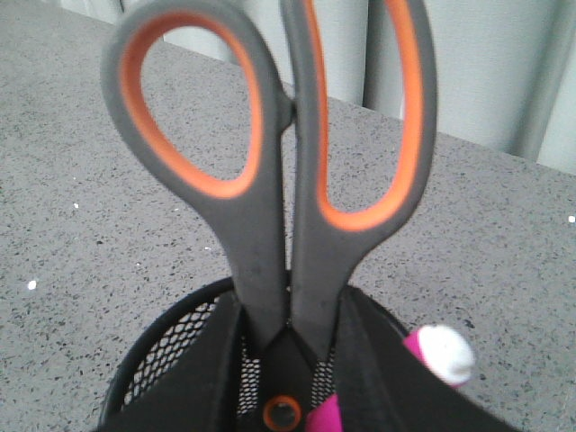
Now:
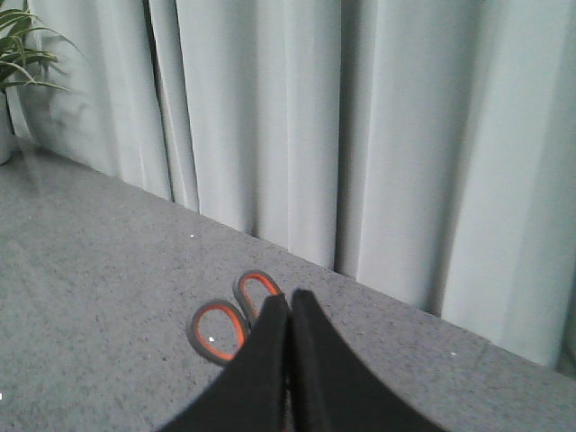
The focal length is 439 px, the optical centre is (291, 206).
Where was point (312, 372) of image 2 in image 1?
on the gripper
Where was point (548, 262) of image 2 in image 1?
out of view
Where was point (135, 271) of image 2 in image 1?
[65, 117]
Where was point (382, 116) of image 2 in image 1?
out of view
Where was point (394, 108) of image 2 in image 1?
out of view
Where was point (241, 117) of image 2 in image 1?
out of view
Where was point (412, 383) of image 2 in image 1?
[511, 265]
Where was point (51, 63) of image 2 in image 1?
out of view
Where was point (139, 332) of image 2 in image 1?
[62, 202]
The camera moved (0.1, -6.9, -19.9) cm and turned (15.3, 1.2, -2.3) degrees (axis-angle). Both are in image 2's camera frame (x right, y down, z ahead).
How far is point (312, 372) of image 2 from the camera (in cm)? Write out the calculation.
In image 1: it moves with the camera, so can't triangulate
Depth by eye ≈ 7.6 cm
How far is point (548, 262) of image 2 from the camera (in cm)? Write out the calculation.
In image 1: out of view, so can't triangulate
Depth by eye ≈ 43.8 cm
